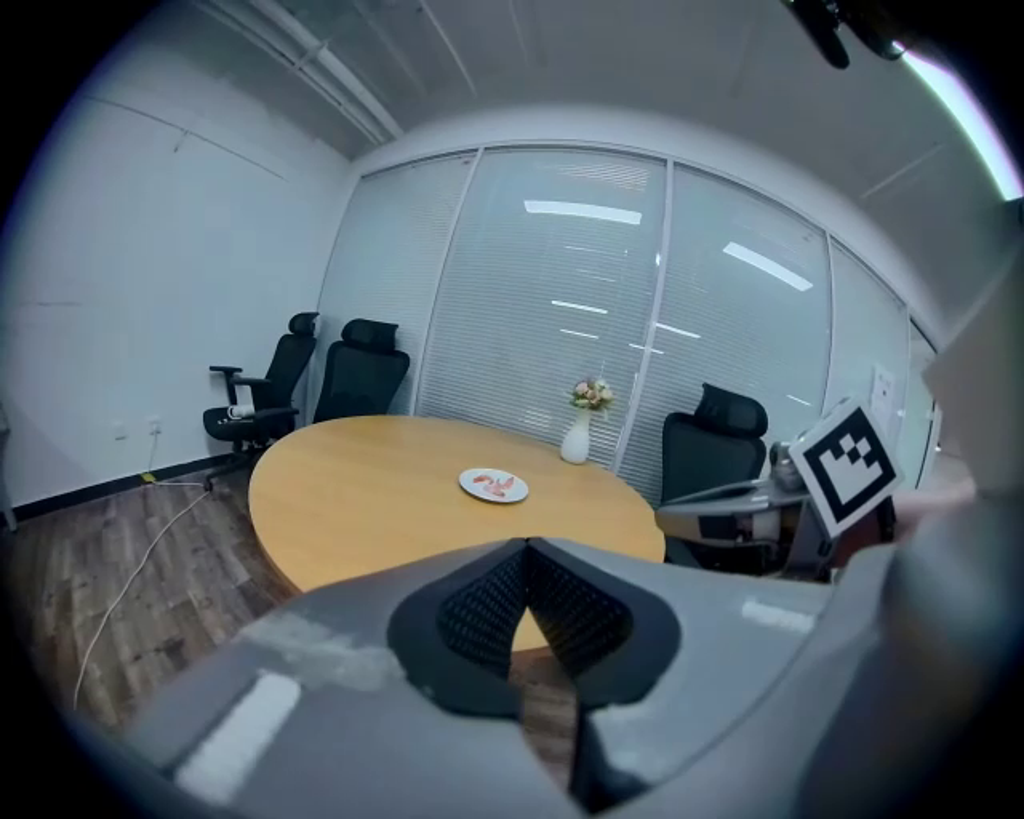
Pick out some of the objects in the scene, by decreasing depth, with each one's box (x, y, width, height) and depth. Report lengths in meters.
- black office chair: [314, 318, 96, 104], 1.146 m
- white vase: [560, 408, 30, 56], 0.819 m
- black office chair: [661, 384, 107, 189], 0.764 m
- white plate: [459, 467, 69, 37], 0.510 m

